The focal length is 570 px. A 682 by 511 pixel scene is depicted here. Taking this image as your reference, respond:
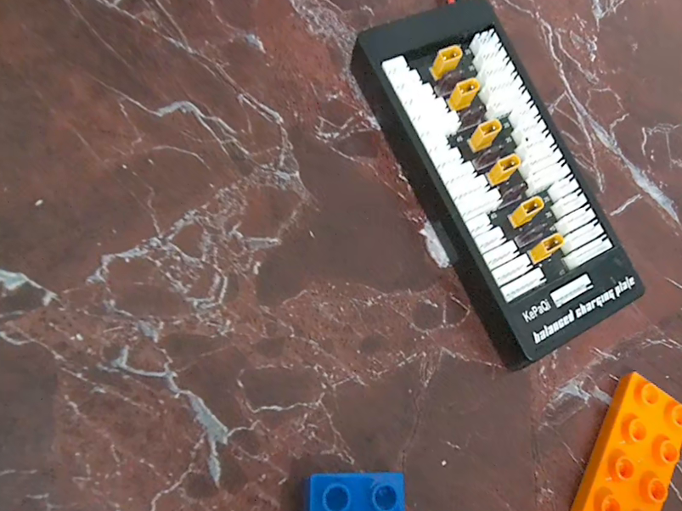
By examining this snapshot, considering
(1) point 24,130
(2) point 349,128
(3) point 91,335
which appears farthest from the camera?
(2) point 349,128

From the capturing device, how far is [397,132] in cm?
23.8

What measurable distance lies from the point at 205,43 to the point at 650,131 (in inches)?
8.38

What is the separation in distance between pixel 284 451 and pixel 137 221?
9.4 cm

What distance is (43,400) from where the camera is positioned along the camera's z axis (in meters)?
0.19

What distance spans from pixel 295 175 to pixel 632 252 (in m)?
0.16

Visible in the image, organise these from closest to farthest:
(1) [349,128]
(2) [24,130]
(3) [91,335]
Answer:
(3) [91,335] → (2) [24,130] → (1) [349,128]

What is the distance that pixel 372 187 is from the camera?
24.1 cm

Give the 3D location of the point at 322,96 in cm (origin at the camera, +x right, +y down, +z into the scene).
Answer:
(-0.6, -6.0, 25.1)

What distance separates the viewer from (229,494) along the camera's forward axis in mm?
190

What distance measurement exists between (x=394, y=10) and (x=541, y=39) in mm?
75

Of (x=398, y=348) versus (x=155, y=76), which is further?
(x=155, y=76)

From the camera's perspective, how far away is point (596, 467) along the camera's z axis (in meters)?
0.21

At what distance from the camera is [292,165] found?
238mm

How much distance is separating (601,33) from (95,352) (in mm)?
276

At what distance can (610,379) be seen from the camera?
23.1cm

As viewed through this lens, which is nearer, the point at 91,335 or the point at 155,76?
the point at 91,335

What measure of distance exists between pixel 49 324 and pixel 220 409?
0.06 meters

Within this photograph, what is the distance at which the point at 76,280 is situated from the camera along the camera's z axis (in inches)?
8.15

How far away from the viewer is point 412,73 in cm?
24.2

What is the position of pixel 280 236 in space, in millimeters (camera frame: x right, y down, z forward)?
(-22, -6, 226)

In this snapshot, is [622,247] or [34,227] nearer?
[34,227]

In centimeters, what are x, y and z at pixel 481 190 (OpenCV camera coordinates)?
(5.8, -2.3, 22.9)
